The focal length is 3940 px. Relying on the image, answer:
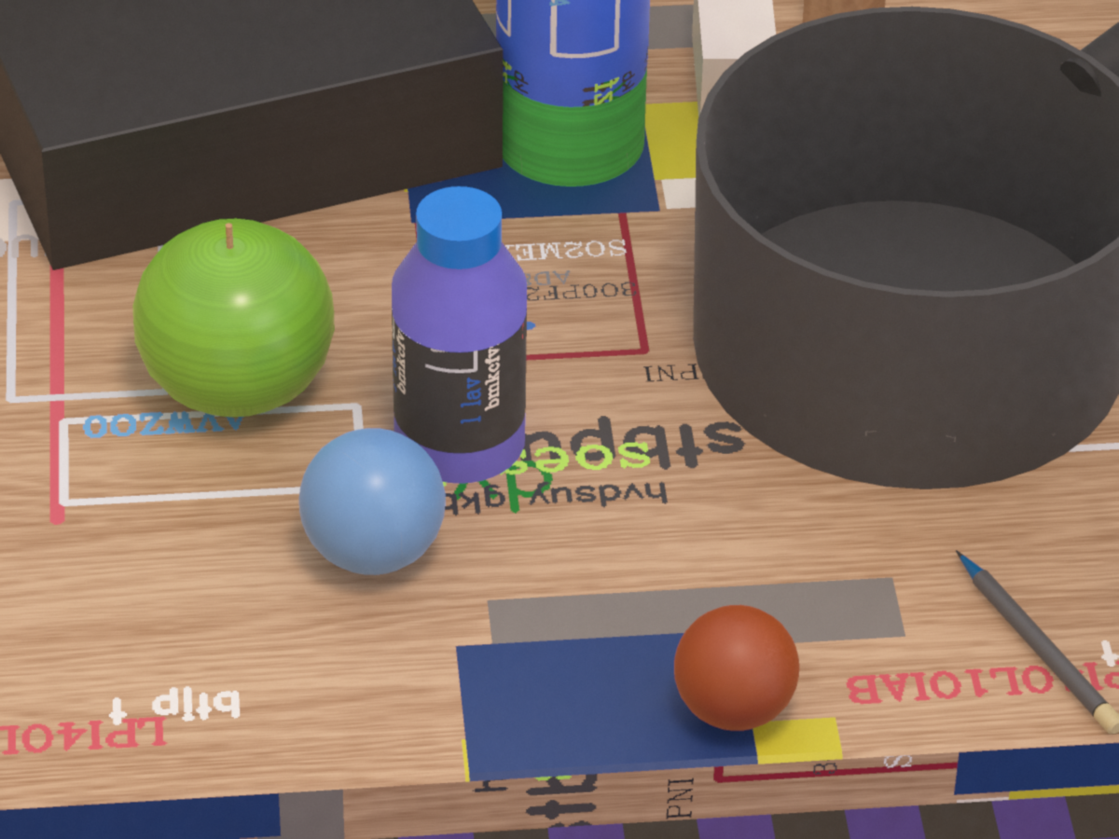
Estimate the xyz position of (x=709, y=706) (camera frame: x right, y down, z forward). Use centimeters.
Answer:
(5.0, 9.7, 133.0)

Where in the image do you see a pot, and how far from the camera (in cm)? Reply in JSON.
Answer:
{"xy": [916, 204], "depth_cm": 155.7}

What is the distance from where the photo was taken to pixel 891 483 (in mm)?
1442

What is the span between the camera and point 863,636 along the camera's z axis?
1.386m

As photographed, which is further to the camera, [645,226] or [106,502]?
[645,226]

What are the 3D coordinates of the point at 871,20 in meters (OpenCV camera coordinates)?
(0.119, -0.152, 1.501)

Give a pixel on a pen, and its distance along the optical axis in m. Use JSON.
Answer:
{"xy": [1043, 646], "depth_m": 1.375}

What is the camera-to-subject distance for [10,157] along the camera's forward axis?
1555mm

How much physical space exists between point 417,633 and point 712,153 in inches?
8.81

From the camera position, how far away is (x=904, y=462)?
1.434m

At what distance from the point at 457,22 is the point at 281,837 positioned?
0.365 metres

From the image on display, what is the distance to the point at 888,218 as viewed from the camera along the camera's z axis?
1.551 m

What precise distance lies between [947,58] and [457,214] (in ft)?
0.767

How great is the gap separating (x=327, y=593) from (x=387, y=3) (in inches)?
10.88

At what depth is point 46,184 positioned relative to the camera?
4.909 ft

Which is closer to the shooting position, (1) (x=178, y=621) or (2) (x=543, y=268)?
(1) (x=178, y=621)

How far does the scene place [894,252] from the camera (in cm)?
153.6

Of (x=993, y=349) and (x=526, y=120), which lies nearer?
(x=993, y=349)

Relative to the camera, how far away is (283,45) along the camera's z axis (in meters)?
1.535
